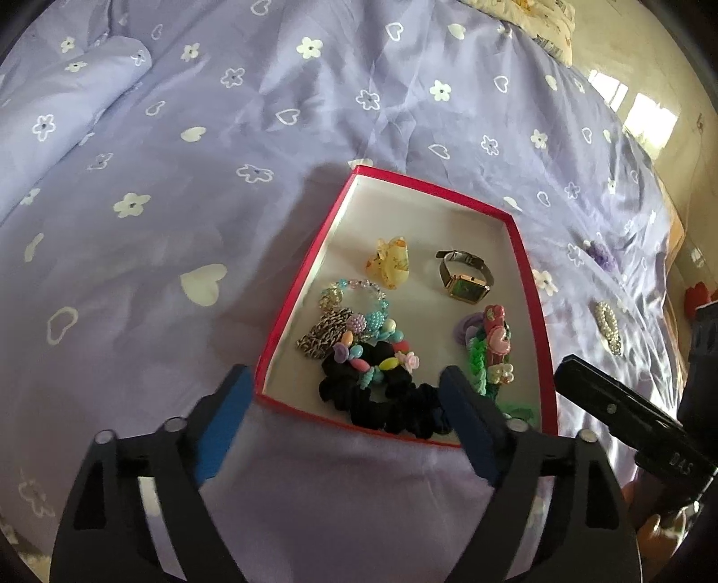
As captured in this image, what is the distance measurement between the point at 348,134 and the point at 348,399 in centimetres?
36.5

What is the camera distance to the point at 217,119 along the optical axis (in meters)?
0.32

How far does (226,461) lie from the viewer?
4.91 inches

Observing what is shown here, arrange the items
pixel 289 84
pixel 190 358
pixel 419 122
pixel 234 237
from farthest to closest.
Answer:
1. pixel 419 122
2. pixel 289 84
3. pixel 234 237
4. pixel 190 358

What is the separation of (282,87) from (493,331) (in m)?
0.45

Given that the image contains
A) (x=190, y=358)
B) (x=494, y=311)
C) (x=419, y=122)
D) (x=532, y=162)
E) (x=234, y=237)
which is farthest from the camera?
(x=532, y=162)

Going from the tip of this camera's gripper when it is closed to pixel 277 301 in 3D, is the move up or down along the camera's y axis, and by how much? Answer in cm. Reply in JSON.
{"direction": "up", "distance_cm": 3.1}

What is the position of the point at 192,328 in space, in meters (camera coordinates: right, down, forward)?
(-0.105, 0.023, 0.167)

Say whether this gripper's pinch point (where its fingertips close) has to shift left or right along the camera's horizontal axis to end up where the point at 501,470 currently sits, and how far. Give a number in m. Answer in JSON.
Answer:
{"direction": "right", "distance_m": 0.042}

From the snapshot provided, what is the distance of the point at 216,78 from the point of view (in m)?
0.33

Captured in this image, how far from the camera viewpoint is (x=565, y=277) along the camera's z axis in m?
0.30

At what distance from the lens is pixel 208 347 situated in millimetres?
164

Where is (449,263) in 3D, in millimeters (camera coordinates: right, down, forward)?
(105, -33, 267)

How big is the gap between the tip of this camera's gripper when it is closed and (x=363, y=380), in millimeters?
40

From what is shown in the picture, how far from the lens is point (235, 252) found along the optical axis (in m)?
0.21

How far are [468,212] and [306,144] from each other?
0.766 ft

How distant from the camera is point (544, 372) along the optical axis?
179mm

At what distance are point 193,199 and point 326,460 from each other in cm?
25.7

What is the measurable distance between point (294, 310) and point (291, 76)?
401 mm

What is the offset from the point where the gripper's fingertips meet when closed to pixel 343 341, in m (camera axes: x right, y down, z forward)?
(-0.002, -0.005, 0.046)

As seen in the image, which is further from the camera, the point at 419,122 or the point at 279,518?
the point at 419,122

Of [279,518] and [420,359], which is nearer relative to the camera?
[279,518]

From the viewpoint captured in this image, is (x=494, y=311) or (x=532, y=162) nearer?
(x=494, y=311)

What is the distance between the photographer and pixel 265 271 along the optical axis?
209mm

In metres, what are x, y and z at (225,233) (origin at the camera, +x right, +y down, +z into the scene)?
(-0.105, -0.054, 0.222)

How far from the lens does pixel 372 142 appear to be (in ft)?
1.20

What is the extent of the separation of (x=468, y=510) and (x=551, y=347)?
0.19 meters
